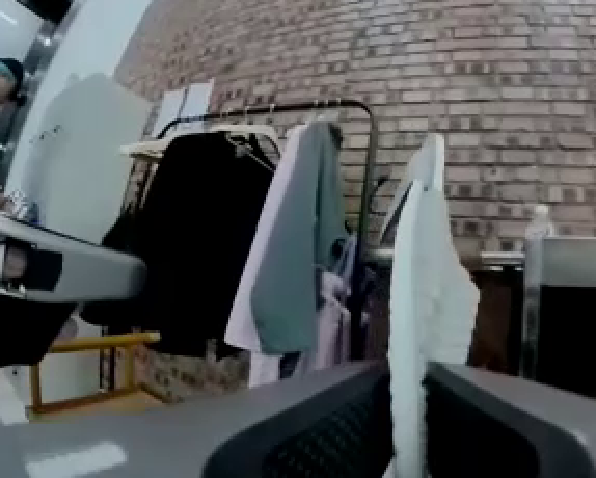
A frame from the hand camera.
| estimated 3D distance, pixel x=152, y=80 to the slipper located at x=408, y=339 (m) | 2.44 |
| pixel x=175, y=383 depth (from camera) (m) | 1.47 |
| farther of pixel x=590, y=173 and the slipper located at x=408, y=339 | pixel x=590, y=173 |
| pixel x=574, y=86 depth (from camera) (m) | 0.69 |
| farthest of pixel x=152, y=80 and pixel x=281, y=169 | pixel x=152, y=80 |
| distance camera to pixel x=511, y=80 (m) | 0.82 |
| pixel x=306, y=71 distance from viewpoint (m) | 1.31 |
